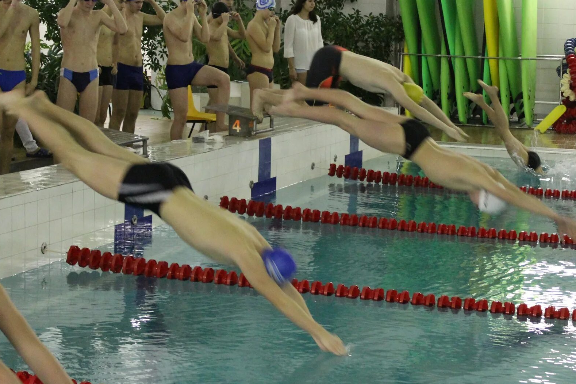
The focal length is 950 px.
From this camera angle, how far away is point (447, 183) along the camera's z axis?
4.85m

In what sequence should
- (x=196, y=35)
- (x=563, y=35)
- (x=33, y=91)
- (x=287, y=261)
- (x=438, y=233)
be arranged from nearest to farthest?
(x=287, y=261) < (x=33, y=91) < (x=438, y=233) < (x=196, y=35) < (x=563, y=35)

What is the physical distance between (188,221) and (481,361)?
1984 mm

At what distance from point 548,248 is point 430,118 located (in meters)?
2.18

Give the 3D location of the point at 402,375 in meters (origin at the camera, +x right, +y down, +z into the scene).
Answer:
(0.54, 0.87, 4.53)

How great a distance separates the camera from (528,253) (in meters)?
7.15

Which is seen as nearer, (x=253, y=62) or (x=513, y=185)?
(x=513, y=185)

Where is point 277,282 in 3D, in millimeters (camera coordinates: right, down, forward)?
(-36, 326, 3448)

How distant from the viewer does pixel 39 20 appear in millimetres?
7623

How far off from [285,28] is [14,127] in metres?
3.44

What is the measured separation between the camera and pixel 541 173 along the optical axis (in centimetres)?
865

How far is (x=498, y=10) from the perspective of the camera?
12.8m

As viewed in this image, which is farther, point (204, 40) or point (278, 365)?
point (204, 40)

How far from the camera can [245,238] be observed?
349 cm

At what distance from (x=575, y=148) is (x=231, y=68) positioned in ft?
15.1

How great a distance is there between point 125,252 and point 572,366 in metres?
3.23

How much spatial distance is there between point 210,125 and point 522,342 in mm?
5863

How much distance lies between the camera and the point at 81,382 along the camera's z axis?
4.19 metres

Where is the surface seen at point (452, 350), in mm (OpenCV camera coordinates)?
(851, 817, 4929)

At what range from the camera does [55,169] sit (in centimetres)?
668

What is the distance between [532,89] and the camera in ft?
42.8

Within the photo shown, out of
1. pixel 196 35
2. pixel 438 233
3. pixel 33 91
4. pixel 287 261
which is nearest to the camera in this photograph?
pixel 287 261

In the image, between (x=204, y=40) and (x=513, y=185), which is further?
(x=204, y=40)
